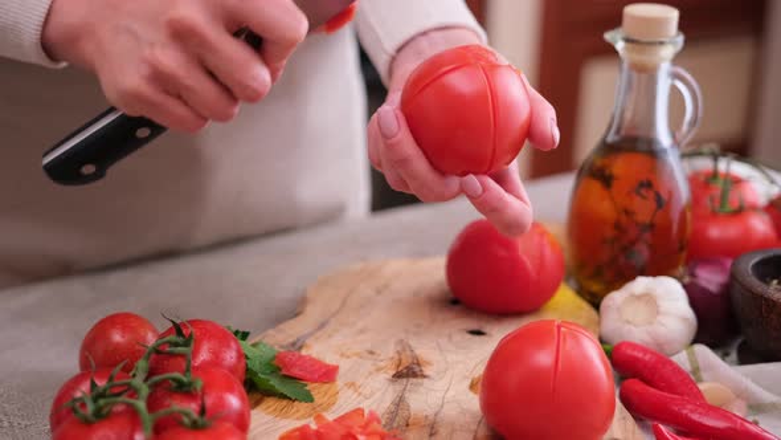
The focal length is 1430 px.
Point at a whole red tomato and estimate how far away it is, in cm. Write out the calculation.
Position in the image: (467, 110)
Edge pixels: (426, 60), (507, 163)
Size in pixels = sqrt((507 - 426)^2 + (163 - 60)^2) = 131 px
Actual size: about 7.0 cm
Distance = focal length * actual size / size in pixels = 1430 * 7.0 / 131 = 76.4 cm
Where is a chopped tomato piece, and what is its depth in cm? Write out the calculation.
Position in the image: (305, 367)
Edge pixels: (274, 358), (336, 374)
Size in pixels = sqrt((336 - 274)^2 + (374 - 358)^2) = 64 px
Actual size: about 3.7 cm
Distance = focal length * actual size / size in pixels = 1430 * 3.7 / 64 = 82.7 cm
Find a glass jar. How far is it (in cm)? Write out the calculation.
Position in the image: (636, 175)
Edge pixels: (598, 302), (659, 40)
Size in pixels = sqrt((659 - 598)^2 + (302 - 40)^2) = 269 px
Actual size: about 17.0 cm
Distance = focal length * actual size / size in pixels = 1430 * 17.0 / 269 = 90.4 cm
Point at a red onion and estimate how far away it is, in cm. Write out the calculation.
Position in the image: (711, 300)
Edge pixels: (704, 259), (718, 346)
Size in pixels = sqrt((718 - 704)^2 + (346 - 259)^2) = 88 px
Actual size: about 5.4 cm
Distance = focal length * actual size / size in pixels = 1430 * 5.4 / 88 = 87.8 cm
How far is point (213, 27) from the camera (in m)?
0.717
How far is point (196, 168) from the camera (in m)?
1.013
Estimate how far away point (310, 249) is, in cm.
103.2
